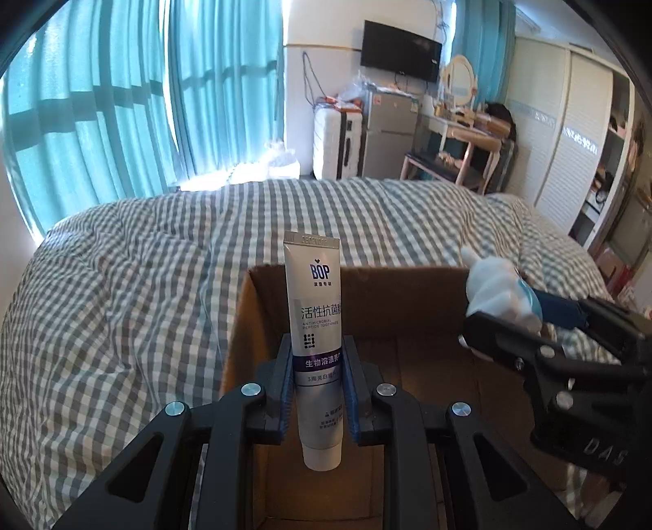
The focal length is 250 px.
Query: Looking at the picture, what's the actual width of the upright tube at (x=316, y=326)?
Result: 21 millimetres
